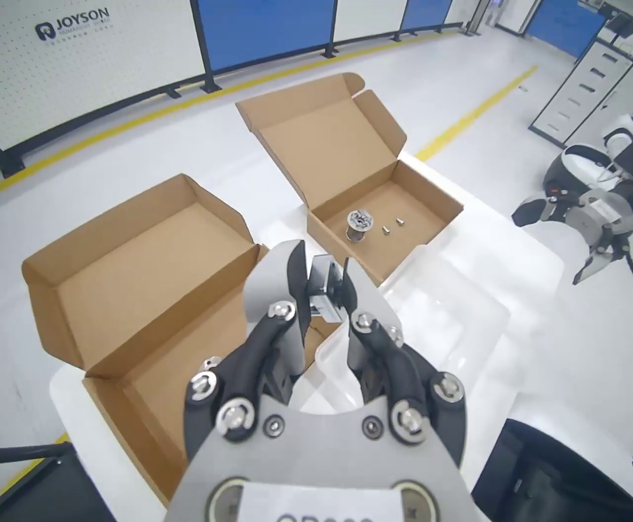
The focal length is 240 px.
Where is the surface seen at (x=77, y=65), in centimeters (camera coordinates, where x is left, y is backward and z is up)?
(131.6, -114.4, 108.0)

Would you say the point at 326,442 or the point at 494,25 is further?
the point at 494,25

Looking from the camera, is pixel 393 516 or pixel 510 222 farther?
pixel 510 222

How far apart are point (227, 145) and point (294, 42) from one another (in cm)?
150.5

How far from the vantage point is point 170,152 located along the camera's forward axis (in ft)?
4.78

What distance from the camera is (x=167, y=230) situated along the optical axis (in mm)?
469

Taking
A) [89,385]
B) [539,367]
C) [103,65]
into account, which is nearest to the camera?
[89,385]

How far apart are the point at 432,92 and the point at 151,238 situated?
9.682 feet

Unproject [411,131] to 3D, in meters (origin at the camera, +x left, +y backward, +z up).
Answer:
(-0.787, -1.916, 1.081)

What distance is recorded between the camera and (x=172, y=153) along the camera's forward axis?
145.8cm

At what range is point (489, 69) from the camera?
290.6cm

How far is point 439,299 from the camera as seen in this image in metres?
0.50

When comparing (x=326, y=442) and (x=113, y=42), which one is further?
(x=113, y=42)

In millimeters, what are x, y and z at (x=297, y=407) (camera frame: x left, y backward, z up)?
(29, -370, -231)

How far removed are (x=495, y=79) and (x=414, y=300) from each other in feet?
12.70

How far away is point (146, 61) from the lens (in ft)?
4.58

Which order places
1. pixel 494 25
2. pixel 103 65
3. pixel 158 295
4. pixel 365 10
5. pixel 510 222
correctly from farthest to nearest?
pixel 494 25
pixel 365 10
pixel 103 65
pixel 510 222
pixel 158 295

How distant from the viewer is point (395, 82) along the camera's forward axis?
2.34 meters

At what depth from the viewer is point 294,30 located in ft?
6.81

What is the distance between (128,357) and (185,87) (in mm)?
2257

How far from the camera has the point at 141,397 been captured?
35.0cm

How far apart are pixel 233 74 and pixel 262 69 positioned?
0.963 feet

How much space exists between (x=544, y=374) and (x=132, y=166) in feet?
8.26
